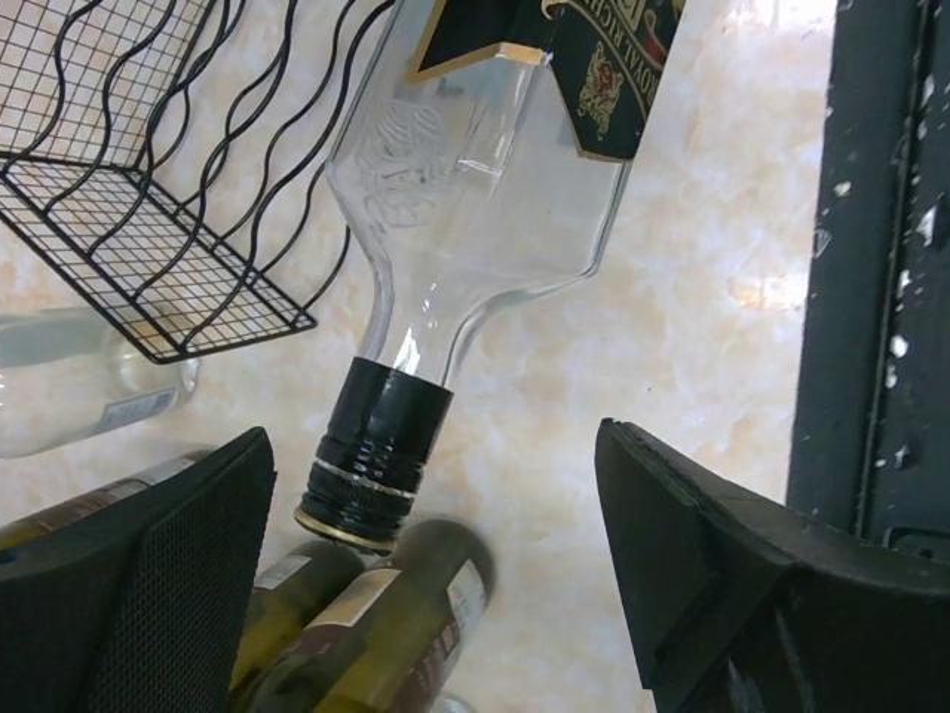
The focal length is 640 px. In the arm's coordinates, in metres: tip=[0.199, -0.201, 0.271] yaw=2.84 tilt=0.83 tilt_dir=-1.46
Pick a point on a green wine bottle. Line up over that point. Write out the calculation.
Green wine bottle: pixel (368, 661)
Where the gripper would land: (612, 339)
Gap right in the picture ≈ -0.083 m
Gap up in the picture ≈ -0.141 m
Picture right, in the arm's axes = (cos(yaw), sin(yaw)) = (cos(2.84), sin(2.84)) = (-0.955, 0.297)
Picture up, in the arm's axes = (-sin(yaw), cos(yaw)) = (-0.297, -0.955)
Move = gap right × picture right + gap up × picture up = -0.083 × (-0.955, 0.297) + (-0.141) × (-0.297, -0.955) = (0.121, 0.110) m
Goal = tip + move = (0.199, -0.201) + (0.121, 0.110) = (0.320, -0.091) m
Distance to move = √(0.121² + 0.110²) = 0.164 m
Already lined up (within 0.02 m)? 0.164 ≥ 0.02, so no
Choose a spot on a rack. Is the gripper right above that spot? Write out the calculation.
Rack: pixel (150, 140)
Where the gripper would land: (612, 339)
Gap right in the picture ≈ -0.342 m
Gap up in the picture ≈ 0.137 m
Picture right, in the arm's axes = (cos(yaw), sin(yaw)) = (cos(2.84), sin(2.84)) = (-0.955, 0.297)
Picture up, in the arm's axes = (-sin(yaw), cos(yaw)) = (-0.297, -0.955)
Move = gap right × picture right + gap up × picture up = -0.342 × (-0.955, 0.297) + 0.137 × (-0.297, -0.955) = (0.286, -0.232) m
Goal = tip + move = (0.199, -0.201) + (0.286, -0.232) = (0.485, -0.433) m
Distance to move = √(0.286² + (-0.232)²) = 0.368 m
Lined up (within 0.02 m)? 0.368 ≥ 0.02, so no
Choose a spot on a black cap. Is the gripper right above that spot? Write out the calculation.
Black cap: pixel (391, 409)
Where the gripper would land: (612, 339)
Gap right in the picture ≈ -0.018 m
Gap up in the picture ≈ 0.004 m
Picture right, in the arm's axes = (cos(yaw), sin(yaw)) = (cos(2.84), sin(2.84)) = (-0.955, 0.297)
Picture up, in the arm's axes = (-sin(yaw), cos(yaw)) = (-0.297, -0.955)
Move = gap right × picture right + gap up × picture up = -0.018 × (-0.955, 0.297) + 0.004 × (-0.297, -0.955) = (0.016, -0.009) m
Goal = tip + move = (0.199, -0.201) + (0.016, -0.009) = (0.215, -0.210) m
Distance to move = √(0.016² + (-0.009)²) = 0.018 m
Lined up (within 0.02 m)? 0.018 < 0.02, so yes
